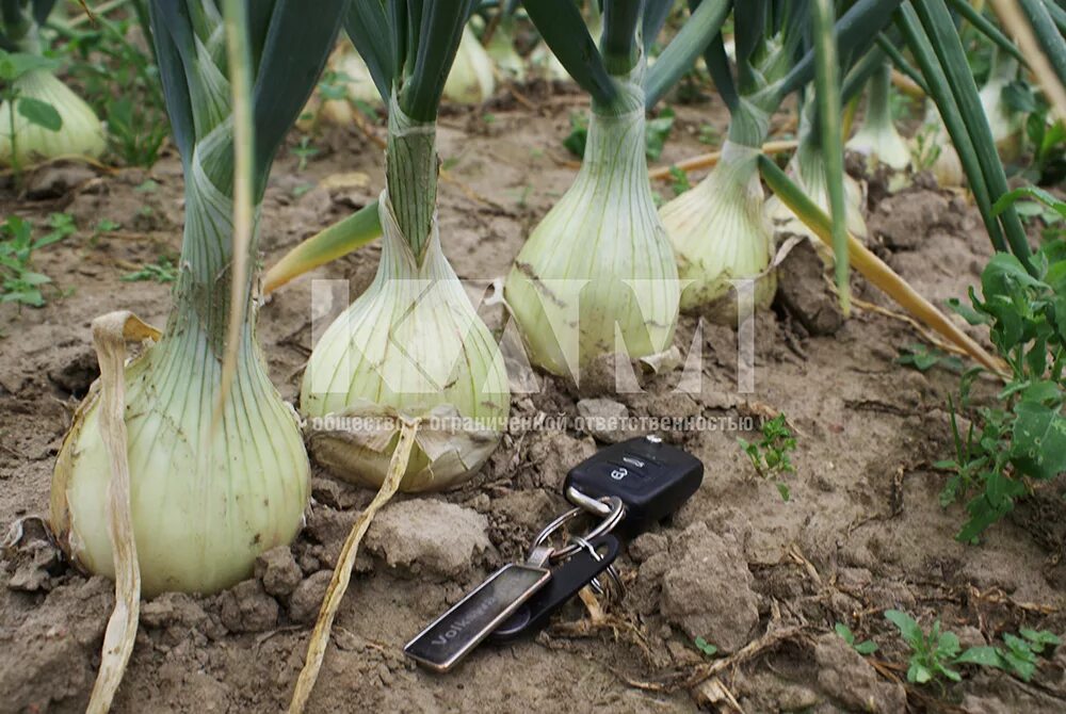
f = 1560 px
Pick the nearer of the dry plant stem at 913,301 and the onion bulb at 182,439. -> the onion bulb
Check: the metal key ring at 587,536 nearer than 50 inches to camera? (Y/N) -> Y
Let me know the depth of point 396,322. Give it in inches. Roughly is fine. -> 27 inches
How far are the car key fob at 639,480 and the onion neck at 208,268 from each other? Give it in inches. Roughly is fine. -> 8 inches
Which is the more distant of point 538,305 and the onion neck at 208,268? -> point 538,305
